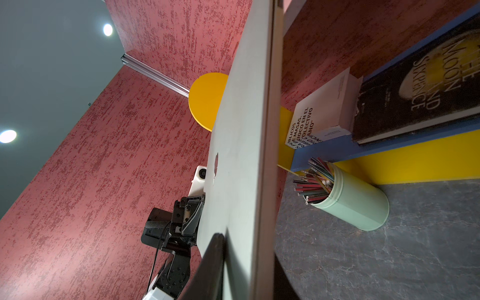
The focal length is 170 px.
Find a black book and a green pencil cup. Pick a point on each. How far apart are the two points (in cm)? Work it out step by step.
Black book: pixel (425, 92), depth ≈ 25.2 cm
Green pencil cup: pixel (355, 202), depth ≈ 36.2 cm
Difference in the image plane ≈ 19.1 cm
Depth difference = 36.2 - 25.2 = 11.0 cm
Total distance = sqrt(difference in the image plane^2 + depth difference^2) = sqrt(19.1^2 + 11.0^2) = 22.0 cm
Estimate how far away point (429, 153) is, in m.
0.35
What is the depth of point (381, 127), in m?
0.29
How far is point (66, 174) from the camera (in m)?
0.64
